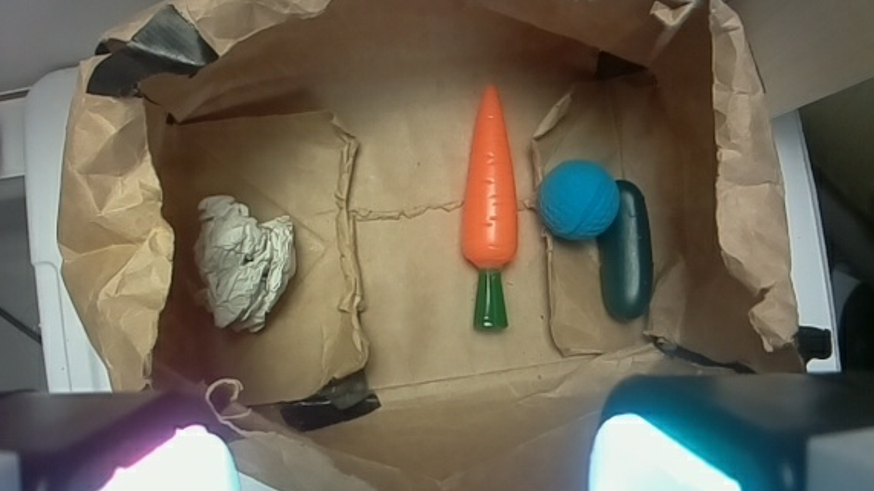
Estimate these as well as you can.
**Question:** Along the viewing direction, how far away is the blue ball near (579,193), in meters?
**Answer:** 0.229 m

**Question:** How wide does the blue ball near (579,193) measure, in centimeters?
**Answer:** 3.7 cm

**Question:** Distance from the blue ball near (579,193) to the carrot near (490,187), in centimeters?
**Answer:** 4.2 cm

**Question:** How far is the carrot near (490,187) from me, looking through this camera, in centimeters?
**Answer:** 24.7 cm

